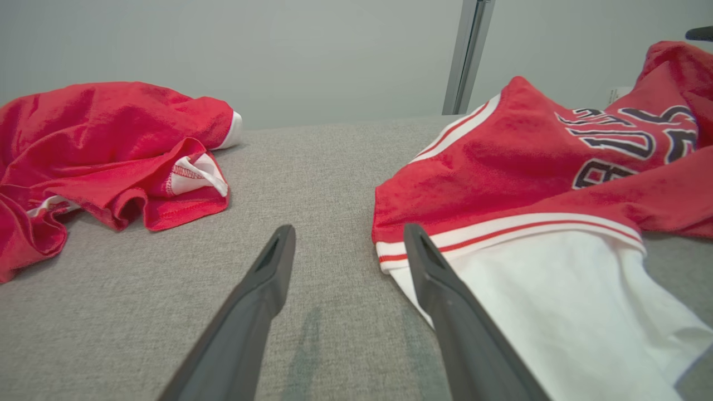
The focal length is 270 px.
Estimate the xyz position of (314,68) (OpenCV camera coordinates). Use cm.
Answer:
(-8.3, -24.9, 54.5)

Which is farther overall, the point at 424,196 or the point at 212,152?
the point at 212,152

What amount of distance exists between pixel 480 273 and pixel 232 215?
161 mm

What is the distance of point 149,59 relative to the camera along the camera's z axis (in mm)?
494

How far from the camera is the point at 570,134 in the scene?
0.580 feet

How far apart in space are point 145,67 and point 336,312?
60.5 centimetres

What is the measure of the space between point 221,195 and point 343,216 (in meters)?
0.094

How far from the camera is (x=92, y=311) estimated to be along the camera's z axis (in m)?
0.140

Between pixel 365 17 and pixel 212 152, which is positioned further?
pixel 365 17

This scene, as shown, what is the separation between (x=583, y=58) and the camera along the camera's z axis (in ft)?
1.974

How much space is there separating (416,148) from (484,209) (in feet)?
0.363

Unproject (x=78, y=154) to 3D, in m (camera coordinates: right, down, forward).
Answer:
(-0.221, -0.032, 0.210)

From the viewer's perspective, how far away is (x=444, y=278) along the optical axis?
0.247ft

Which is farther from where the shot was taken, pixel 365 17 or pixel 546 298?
pixel 365 17

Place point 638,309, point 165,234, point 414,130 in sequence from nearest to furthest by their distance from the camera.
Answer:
point 638,309 → point 165,234 → point 414,130

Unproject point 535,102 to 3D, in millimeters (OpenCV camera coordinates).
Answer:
(114, -58, 173)

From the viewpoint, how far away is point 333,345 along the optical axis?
0.124 meters

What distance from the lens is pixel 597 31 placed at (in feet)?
1.857

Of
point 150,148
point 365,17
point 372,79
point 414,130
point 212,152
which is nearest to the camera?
point 150,148

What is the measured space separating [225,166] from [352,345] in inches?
7.79

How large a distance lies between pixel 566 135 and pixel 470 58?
0.487 metres

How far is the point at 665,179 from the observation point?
169 millimetres

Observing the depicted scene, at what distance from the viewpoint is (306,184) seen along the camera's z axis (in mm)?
220
